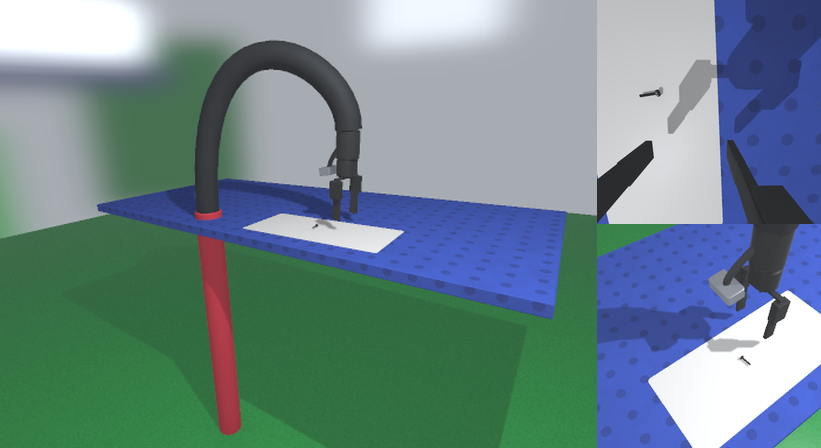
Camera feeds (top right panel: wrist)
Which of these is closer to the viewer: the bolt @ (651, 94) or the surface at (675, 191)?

the bolt @ (651, 94)

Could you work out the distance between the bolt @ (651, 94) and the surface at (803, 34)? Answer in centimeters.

22.4 cm

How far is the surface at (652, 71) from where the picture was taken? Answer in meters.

0.139 m

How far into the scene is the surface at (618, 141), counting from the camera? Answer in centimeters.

15.3 cm

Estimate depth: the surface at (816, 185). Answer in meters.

0.170 m

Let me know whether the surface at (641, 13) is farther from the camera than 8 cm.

yes

